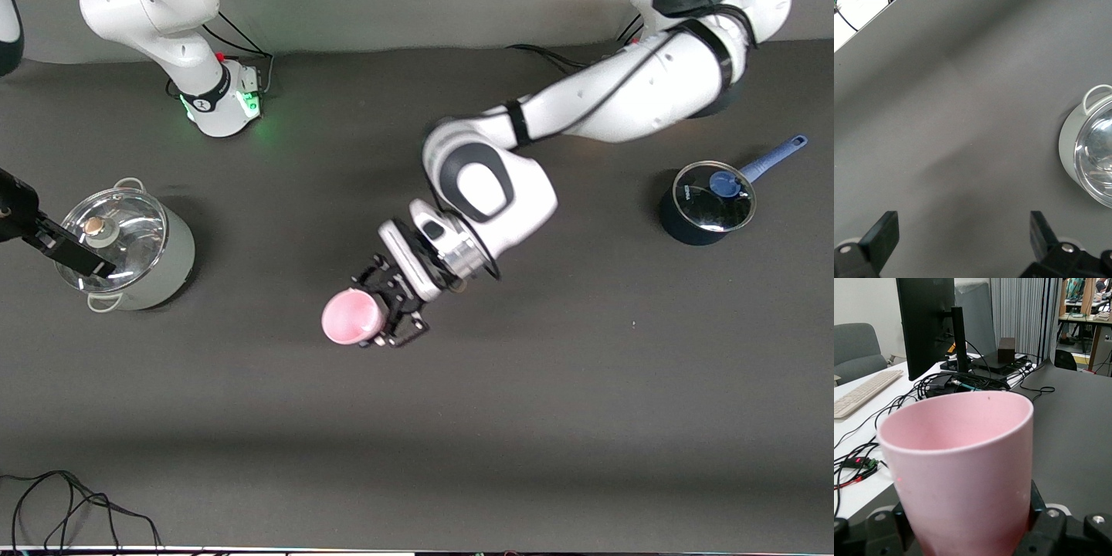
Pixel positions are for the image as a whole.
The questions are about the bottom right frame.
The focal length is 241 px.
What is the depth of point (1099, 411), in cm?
84.2
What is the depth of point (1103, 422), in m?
0.782
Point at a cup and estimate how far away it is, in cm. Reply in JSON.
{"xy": [960, 463], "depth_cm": 7.8}
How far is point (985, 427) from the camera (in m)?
0.144
